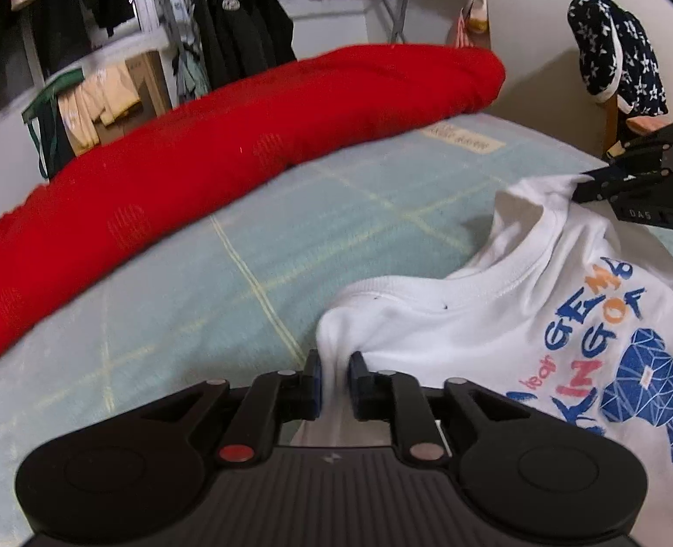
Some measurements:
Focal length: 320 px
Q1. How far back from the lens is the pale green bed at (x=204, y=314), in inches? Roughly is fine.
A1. 10 in

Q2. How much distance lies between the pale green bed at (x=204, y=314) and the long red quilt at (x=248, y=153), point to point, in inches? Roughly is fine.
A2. 9 in

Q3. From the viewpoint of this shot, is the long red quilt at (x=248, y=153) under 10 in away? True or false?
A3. false

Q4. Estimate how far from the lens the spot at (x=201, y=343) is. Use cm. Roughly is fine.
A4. 23 cm

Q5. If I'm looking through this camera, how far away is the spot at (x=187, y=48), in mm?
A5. 1179 mm

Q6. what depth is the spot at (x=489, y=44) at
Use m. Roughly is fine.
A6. 1.23 m

